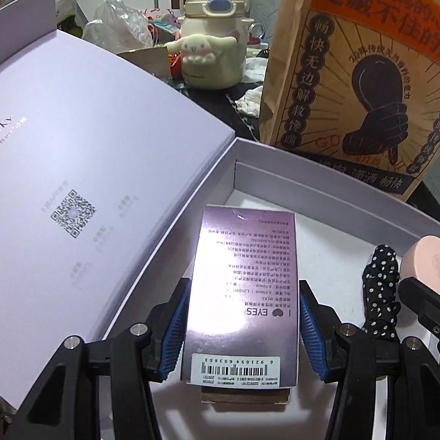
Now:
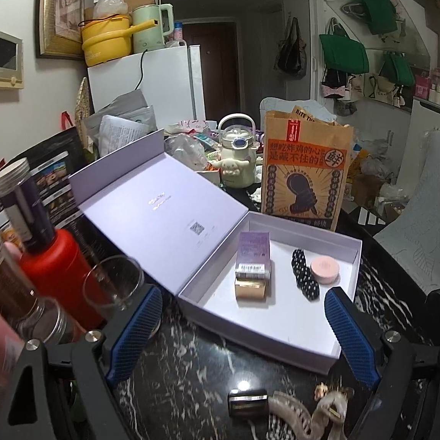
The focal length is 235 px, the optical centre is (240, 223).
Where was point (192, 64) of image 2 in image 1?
out of view
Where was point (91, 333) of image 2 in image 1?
on the gripper
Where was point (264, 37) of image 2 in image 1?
out of view
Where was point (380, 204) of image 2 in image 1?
hidden
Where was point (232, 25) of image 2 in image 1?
out of view
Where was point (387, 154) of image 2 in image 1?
hidden
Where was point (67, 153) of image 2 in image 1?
out of view
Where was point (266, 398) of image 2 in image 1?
out of view
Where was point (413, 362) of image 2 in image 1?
on the gripper
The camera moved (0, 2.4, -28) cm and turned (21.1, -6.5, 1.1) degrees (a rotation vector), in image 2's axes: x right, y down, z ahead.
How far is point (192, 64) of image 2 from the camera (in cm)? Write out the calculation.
Same point in image 1: out of view, so can't triangulate
Depth ≈ 85.2 cm
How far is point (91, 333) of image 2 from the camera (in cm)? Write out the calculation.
Same point in image 1: it moves with the camera, so can't triangulate
Depth ≈ 6.9 cm
